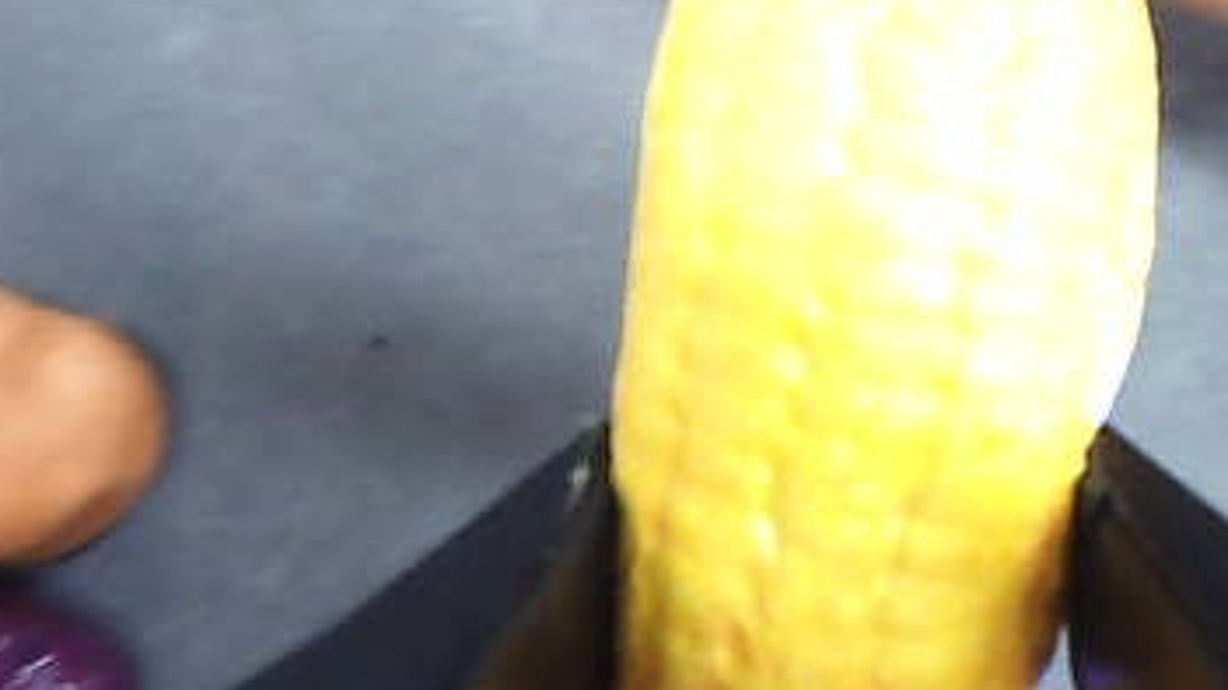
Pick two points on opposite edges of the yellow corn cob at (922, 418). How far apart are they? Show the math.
True span ≈ 3.3 cm
Edge pixels: (619, 386), (1088, 437)
Span in the image = √((1088 - 619)² + (437 - 386)²) = 472 px
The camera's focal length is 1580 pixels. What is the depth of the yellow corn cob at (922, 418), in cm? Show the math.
Distance = focal length × true span / span in the image = 1580 × 3.3 / 472 = 11.0 cm
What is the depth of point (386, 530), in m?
0.359
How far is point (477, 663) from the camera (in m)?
0.082
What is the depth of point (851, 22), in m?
0.104
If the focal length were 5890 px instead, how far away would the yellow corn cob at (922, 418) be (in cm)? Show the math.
Distance = focal length × true span / span in the image = 5890 × 3.3 / 472 = 41.2 cm
